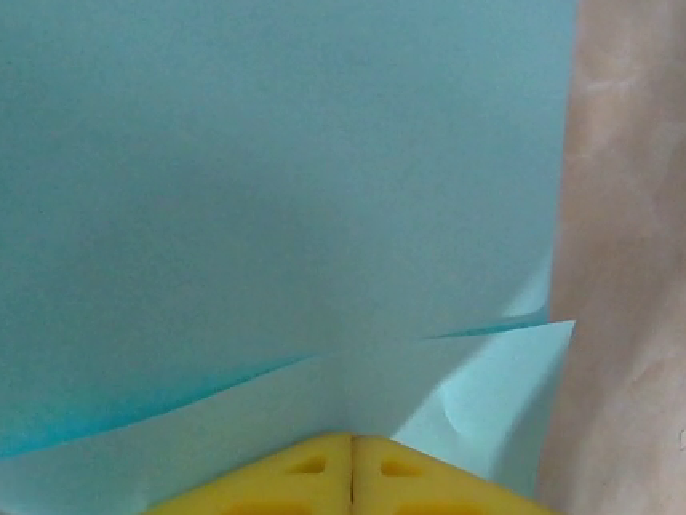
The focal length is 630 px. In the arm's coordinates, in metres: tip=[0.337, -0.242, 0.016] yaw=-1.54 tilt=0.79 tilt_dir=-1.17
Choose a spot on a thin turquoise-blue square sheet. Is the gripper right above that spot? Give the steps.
Thin turquoise-blue square sheet: at (207, 120)
Spot straight below the gripper: (341, 461)
Offset right in the picture ≈ -0.021 m
Offset up in the picture ≈ 0.052 m
Picture right, in the arm's axes = (cos(yaw), sin(yaw)) = (cos(-1.54), sin(-1.54)) = (0.031, -1.000)
Picture up, in the arm's axes = (-sin(yaw), cos(yaw)) = (1.000, 0.031)
Move = offset right × picture right + offset up × picture up = -0.021 × (0.031, -1.000) + 0.052 × (1.000, 0.031) = (0.051, 0.023) m
Goal = tip + move = (0.337, -0.242) + (0.051, 0.023) = (0.388, -0.219) m
Length of the move = √(0.051² + 0.023²) = 0.056 m
Lined up (within 0.02 m)? 0.056 ≥ 0.02, so no
